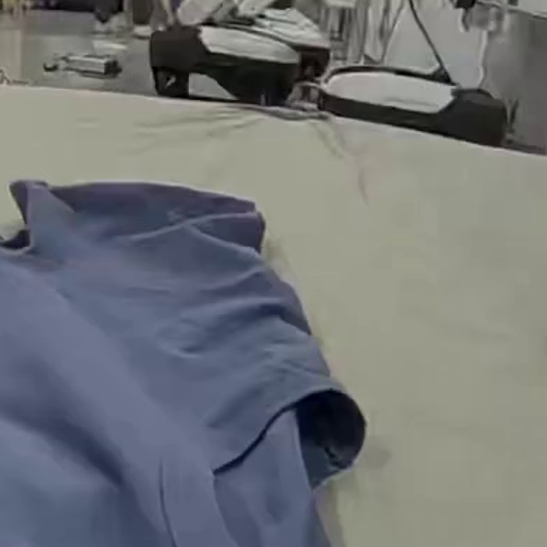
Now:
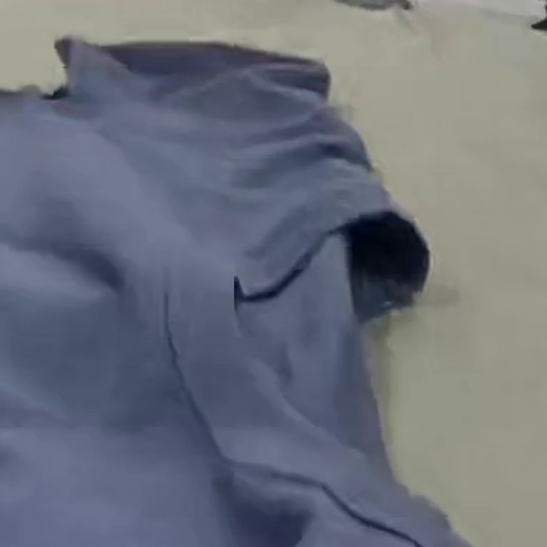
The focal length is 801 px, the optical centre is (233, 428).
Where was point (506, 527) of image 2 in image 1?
out of view
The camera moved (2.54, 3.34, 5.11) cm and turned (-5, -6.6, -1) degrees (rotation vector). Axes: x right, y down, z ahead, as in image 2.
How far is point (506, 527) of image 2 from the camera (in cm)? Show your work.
Match in image 1: out of view, so can't triangulate
Depth by eye ~ 20.0 cm
